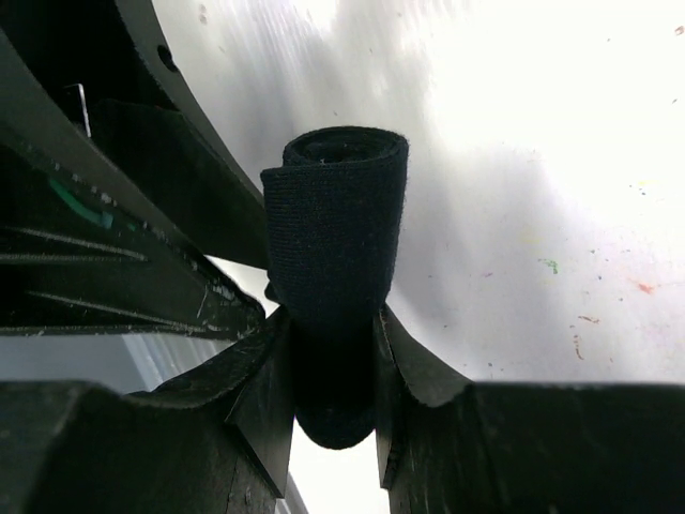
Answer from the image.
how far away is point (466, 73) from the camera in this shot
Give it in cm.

Approx. 18.8 centimeters

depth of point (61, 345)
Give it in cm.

Approx. 38.5 centimeters

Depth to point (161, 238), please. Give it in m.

Approx. 0.105 meters

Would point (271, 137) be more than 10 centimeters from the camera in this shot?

Yes

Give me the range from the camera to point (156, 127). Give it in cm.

Approx. 13.3 centimeters

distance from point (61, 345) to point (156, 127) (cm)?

Approx. 34.8 centimeters

